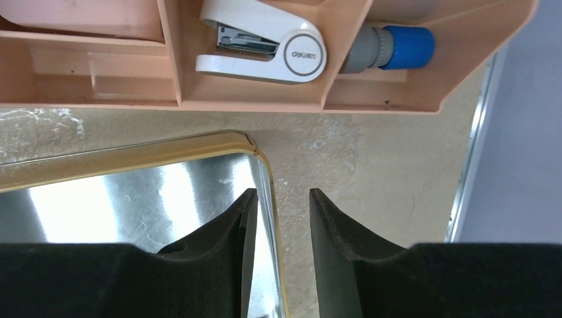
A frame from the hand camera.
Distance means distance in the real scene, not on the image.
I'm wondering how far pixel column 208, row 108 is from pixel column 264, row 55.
Close to 41 millimetres.
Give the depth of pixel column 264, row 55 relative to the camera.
Approximately 148 millimetres.
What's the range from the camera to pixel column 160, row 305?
Around 42 millimetres.
